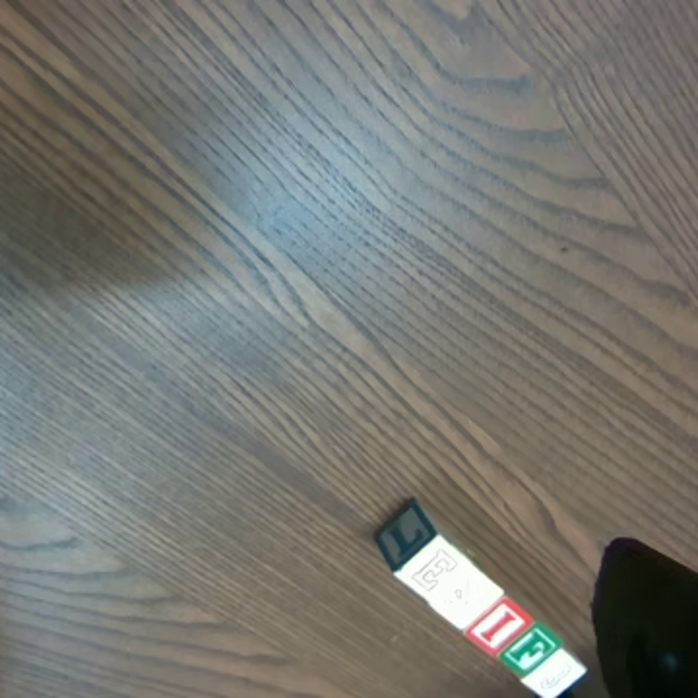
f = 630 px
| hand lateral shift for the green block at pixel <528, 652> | right: 6 inches |
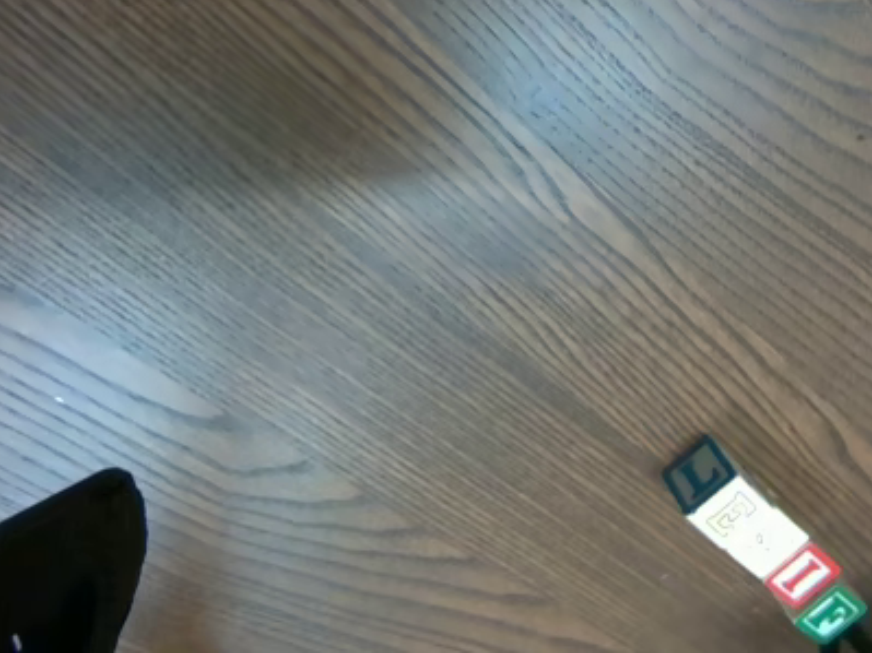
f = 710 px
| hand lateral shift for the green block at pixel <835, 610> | right: 6 inches |
